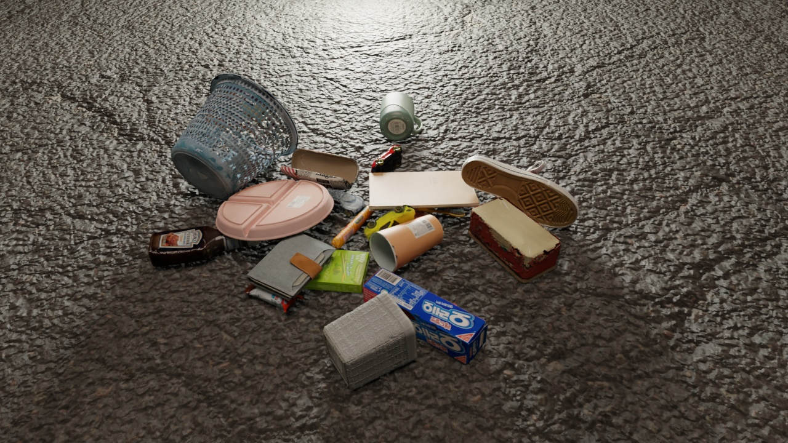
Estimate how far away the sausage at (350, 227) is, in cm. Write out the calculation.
Edges: (370, 209), (333, 246)
True span: about 10.2 cm
Apparent span = sqrt((370 - 333)^2 + (246 - 209)^2) = 52 px
Focal length: about 560 px
Distance from the camera = focal length * true span / apparent span = 560 * 10.2 / 52 = 109.8 cm
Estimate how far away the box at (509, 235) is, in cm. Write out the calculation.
Edges: (474, 207), (550, 270)
True span: about 18.0 cm
Apparent span = sqrt((550 - 474)^2 + (270 - 207)^2) = 99 px
Distance from the camera = focal length * true span / apparent span = 560 * 18.0 / 99 = 101.8 cm
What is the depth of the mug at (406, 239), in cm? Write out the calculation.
Edges: (374, 260), (439, 221)
True span: about 13.8 cm
Apparent span = sqrt((439 - 374)^2 + (260 - 221)^2) = 76 px
Distance from the camera = focal length * true span / apparent span = 560 * 13.8 / 76 = 101.7 cm
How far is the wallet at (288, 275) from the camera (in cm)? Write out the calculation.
Edges: (313, 238), (267, 290)
True span: about 12.0 cm
Apparent span = sqrt((313 - 267)^2 + (290 - 238)^2) = 69 px
Distance from the camera = focal length * true span / apparent span = 560 * 12.0 / 69 = 97.4 cm
